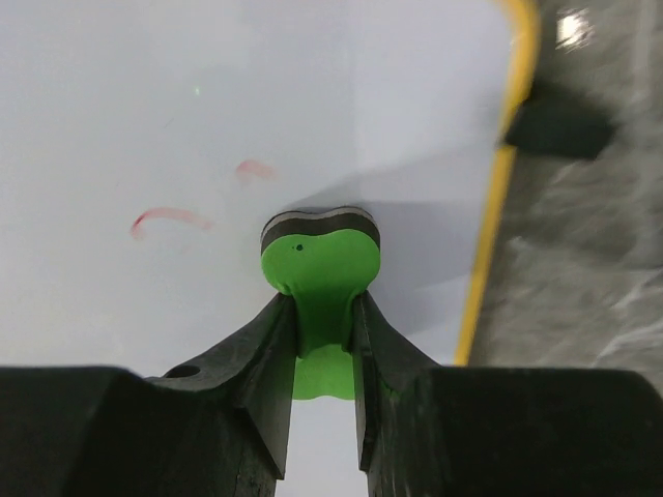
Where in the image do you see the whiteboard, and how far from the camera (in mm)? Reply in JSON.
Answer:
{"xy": [155, 93], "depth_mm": 123}

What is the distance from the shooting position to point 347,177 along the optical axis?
136mm

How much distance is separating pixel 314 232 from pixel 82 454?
0.296 ft

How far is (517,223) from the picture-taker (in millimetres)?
159

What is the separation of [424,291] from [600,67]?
0.313 ft

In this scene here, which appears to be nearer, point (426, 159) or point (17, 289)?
point (426, 159)

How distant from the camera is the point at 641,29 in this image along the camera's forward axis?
117 mm

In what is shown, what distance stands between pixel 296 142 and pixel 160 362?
0.115 metres

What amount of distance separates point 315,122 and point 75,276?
0.362 ft

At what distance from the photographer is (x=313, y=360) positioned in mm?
139

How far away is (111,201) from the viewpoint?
14.1 centimetres

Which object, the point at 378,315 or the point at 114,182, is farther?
the point at 114,182

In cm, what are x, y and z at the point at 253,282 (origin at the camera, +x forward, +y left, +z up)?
(15.6, 3.3, -1.4)

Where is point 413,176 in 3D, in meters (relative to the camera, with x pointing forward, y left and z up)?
(0.137, -0.025, 0.023)

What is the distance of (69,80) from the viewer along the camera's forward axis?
12.1 cm

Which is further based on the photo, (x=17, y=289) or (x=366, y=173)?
(x=17, y=289)

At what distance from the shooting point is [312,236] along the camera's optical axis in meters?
0.115

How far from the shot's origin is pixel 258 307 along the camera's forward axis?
16.1 centimetres
